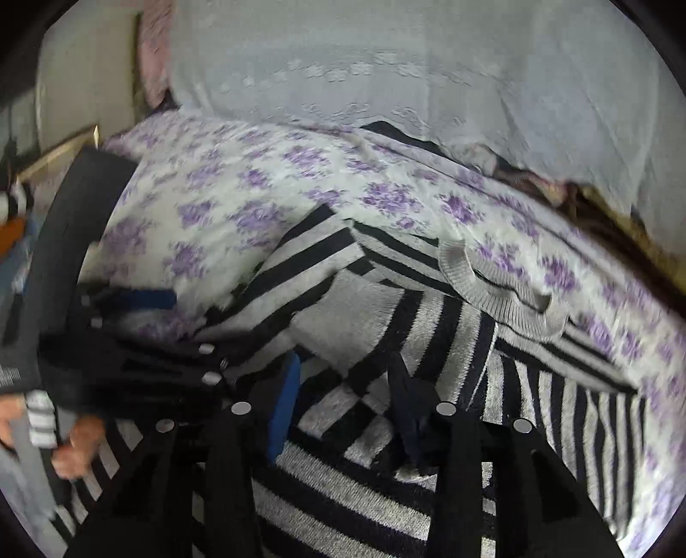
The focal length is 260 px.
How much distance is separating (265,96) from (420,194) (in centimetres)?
55.1

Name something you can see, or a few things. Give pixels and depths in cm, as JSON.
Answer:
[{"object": "neckband", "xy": [501, 292], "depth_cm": 22.0}]

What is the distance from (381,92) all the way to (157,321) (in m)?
0.566

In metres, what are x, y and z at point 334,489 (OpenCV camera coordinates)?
(-0.005, 0.094, 0.100)

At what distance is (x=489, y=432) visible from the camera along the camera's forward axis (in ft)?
0.224

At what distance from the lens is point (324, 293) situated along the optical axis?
0.580 ft

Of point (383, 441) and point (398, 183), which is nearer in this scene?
point (383, 441)

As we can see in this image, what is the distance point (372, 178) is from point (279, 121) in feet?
1.410

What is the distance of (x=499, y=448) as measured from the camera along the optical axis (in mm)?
61

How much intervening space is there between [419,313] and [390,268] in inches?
3.11

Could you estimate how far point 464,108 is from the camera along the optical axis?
37.3 centimetres

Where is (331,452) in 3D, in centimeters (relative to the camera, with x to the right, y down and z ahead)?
(-0.7, 7.9, 11.3)

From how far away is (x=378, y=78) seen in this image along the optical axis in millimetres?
418

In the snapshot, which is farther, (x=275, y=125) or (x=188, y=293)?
(x=275, y=125)

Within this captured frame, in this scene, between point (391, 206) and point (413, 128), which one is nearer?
point (391, 206)

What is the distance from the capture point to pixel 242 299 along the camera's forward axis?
0.165m

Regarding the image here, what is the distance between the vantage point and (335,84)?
18.14 inches

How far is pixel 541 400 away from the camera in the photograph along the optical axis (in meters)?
0.145
